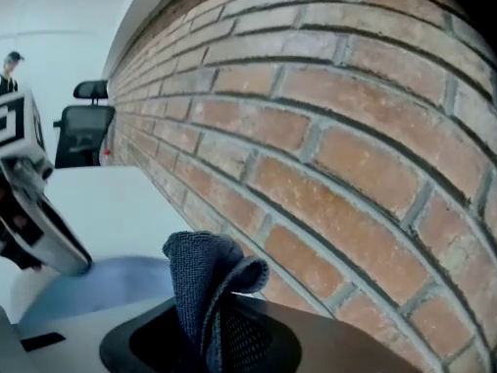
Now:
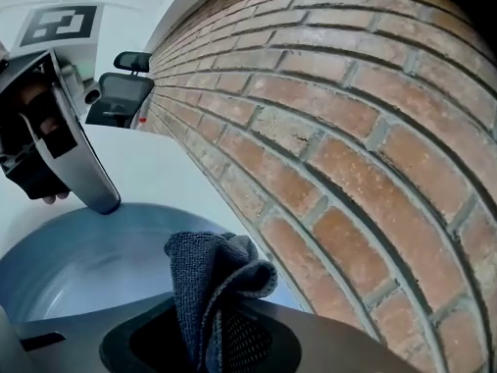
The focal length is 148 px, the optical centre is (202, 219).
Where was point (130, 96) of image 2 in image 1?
[95, 124]
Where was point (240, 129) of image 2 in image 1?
[189, 156]
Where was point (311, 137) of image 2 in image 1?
[247, 159]
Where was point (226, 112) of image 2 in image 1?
[176, 140]
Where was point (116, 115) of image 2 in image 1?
[82, 150]
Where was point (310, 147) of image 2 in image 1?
[248, 169]
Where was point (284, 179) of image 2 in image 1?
[232, 202]
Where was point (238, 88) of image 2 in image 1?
[183, 115]
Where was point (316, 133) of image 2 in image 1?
[251, 153]
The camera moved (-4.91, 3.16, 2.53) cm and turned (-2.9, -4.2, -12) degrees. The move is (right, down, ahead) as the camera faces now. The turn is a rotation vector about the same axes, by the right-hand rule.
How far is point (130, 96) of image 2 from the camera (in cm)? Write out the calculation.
Same point in image 1: (95, 124)
Lens distortion: too large to triangulate
Depth ≈ 90.0 cm
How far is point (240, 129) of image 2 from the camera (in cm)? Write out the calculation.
Same point in image 1: (189, 156)
Lens distortion: too large to triangulate
Depth ≈ 25.2 cm
